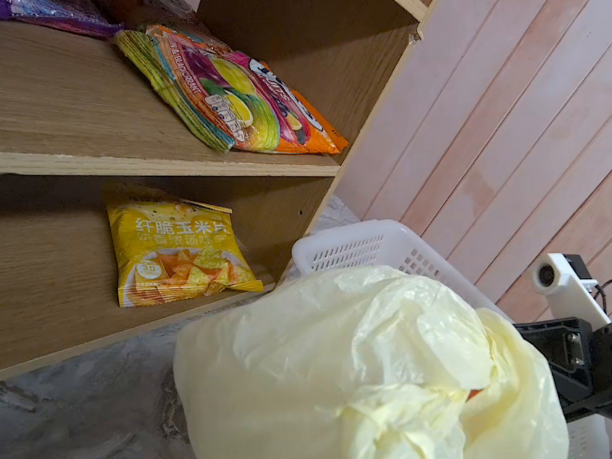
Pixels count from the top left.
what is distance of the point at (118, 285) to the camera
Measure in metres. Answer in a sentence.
Relative to the camera, the point at (118, 285) sits at a depth of 0.369 m.

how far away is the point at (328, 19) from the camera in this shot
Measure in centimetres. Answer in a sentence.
From the lens, the point at (328, 19) is about 41.6 cm away.

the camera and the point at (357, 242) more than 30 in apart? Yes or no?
No

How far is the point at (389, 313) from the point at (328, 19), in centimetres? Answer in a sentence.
The point at (389, 313) and the point at (328, 19) sit about 36.4 cm from each other.

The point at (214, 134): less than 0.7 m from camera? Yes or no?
Yes

